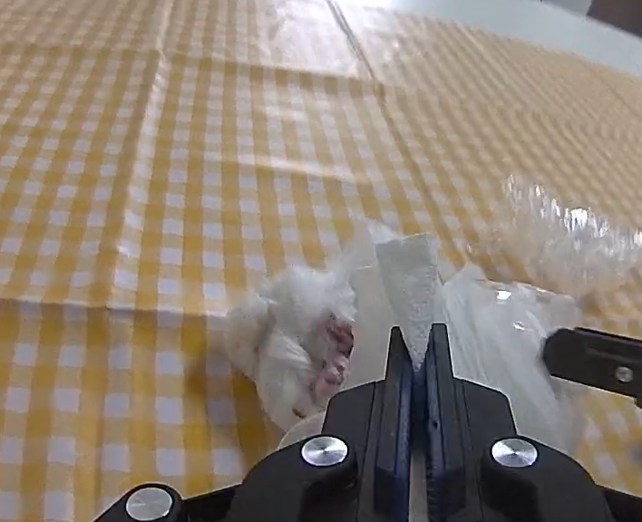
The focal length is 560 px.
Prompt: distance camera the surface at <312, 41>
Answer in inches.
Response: 20.4 inches

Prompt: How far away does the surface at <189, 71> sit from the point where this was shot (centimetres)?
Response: 40.8 centimetres

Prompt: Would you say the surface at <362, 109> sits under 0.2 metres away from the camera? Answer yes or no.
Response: No

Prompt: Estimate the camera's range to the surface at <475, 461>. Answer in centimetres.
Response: 8.4 centimetres

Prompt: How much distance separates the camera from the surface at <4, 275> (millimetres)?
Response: 232 millimetres

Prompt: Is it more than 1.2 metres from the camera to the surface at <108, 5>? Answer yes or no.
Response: No

